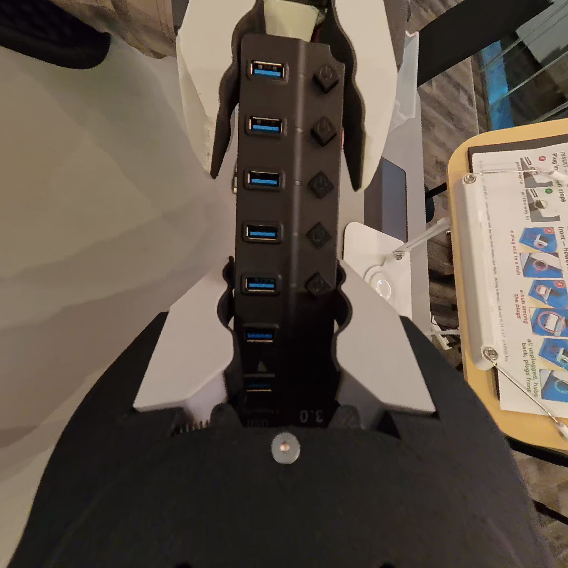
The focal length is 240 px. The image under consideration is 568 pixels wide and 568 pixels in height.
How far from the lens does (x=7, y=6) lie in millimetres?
233

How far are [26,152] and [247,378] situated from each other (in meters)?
0.322

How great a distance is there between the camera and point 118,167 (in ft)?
0.887

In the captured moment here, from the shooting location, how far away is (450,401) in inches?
2.46

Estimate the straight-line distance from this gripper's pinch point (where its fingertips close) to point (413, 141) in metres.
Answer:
0.609

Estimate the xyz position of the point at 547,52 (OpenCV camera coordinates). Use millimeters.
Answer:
(3944, -3461, 3568)

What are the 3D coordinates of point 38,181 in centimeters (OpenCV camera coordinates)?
(-24.3, -10.1, 23.5)

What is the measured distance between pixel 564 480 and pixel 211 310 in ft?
12.745

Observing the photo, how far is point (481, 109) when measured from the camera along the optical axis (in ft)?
9.350

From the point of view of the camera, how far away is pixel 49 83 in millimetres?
254

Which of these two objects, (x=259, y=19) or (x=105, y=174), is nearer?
(x=259, y=19)

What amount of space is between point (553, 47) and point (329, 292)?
6221 mm

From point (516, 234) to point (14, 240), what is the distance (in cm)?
49.8

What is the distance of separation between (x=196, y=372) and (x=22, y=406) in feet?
0.828

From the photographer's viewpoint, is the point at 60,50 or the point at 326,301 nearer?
the point at 326,301

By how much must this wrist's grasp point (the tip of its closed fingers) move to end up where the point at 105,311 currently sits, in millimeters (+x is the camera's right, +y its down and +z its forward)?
(-182, 42, 89)

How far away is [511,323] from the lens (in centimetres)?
23.4

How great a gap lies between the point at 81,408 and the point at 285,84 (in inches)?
5.23

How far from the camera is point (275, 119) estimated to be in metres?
0.101

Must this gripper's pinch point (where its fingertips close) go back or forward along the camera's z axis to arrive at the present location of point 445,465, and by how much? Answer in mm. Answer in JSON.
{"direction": "back", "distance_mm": 102}

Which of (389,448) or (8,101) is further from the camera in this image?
(8,101)

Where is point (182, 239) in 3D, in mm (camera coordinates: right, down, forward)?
(-123, -54, 289)

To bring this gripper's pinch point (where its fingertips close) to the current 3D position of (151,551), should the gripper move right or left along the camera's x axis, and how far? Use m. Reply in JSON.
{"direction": "left", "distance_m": 0.021}

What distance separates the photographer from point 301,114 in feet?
0.333

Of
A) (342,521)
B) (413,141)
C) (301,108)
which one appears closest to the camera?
(342,521)

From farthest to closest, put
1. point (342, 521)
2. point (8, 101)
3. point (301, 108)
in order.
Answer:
point (8, 101) > point (301, 108) > point (342, 521)

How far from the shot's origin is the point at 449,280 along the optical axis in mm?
1864
